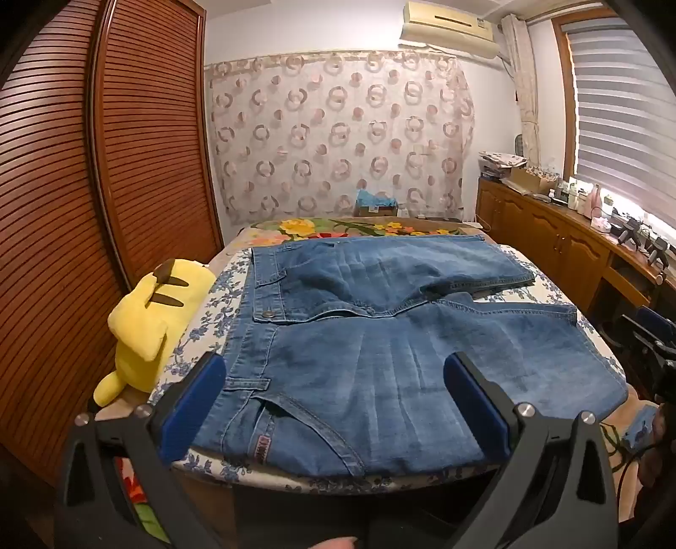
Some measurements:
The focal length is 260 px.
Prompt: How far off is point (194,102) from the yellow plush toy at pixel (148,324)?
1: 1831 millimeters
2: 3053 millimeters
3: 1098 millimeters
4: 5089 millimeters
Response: 3

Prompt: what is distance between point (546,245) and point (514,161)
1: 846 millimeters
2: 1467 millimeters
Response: 1

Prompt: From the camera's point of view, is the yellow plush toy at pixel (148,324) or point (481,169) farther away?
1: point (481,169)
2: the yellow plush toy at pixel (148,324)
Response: 1

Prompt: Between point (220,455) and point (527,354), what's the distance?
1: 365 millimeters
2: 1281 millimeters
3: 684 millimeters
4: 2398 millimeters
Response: 1

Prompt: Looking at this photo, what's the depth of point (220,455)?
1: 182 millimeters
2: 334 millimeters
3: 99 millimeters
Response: 1

